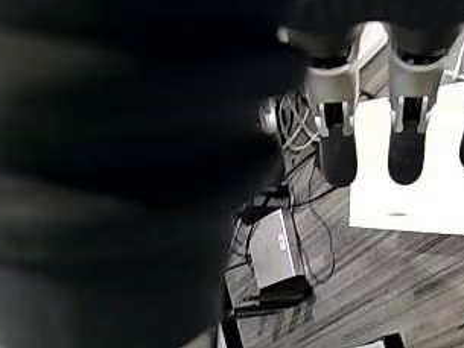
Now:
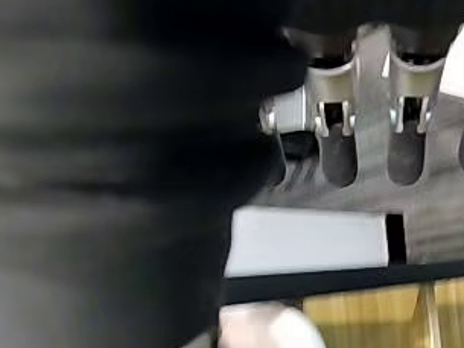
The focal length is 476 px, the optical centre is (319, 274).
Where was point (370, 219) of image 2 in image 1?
[370, 346]
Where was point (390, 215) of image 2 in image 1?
[387, 336]
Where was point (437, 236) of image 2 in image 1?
out of view
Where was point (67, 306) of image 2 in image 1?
on the gripper
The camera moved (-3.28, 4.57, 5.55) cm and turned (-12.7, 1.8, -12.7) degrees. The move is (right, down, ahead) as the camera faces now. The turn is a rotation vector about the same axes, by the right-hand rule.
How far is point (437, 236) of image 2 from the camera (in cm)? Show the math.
Match in image 1: out of view, so can't triangulate
Depth by eye ~ 84.7 cm
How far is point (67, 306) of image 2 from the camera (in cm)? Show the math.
Match in image 1: it moves with the camera, so can't triangulate
Depth by eye ~ 5.4 cm
